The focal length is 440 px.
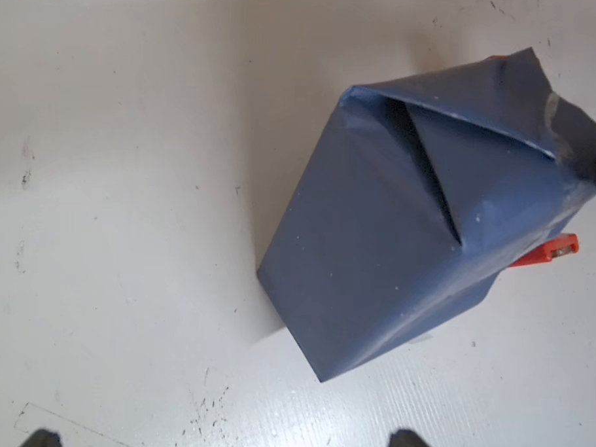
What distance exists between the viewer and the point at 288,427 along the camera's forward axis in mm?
286

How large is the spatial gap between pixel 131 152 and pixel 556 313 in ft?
1.36

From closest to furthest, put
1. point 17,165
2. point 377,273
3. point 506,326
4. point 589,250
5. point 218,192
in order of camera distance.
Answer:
point 377,273, point 17,165, point 218,192, point 506,326, point 589,250

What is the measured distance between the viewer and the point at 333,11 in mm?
352

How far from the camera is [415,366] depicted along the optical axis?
0.35 m

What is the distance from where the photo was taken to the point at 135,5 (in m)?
0.26

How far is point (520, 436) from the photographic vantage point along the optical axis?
41.0 cm

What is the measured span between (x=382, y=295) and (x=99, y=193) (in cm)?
15.9

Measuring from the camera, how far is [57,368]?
0.699 feet

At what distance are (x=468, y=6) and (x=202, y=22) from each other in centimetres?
29.1

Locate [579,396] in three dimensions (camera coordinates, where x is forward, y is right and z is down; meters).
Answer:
(0.465, 0.254, 0.149)

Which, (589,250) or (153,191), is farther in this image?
(589,250)

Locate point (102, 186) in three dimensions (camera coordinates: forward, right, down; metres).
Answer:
(0.236, -0.113, -0.020)

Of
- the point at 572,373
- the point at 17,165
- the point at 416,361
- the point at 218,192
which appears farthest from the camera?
the point at 572,373

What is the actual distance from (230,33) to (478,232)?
21.7 cm

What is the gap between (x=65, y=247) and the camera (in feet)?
0.73

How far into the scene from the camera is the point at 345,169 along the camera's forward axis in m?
0.18

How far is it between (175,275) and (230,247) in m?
0.04

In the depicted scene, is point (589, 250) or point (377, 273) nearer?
point (377, 273)

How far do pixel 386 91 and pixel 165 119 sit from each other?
0.15m

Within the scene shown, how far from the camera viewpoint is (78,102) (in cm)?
23.4

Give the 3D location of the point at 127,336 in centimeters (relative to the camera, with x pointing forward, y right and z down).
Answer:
(23.5, -9.7, 5.9)
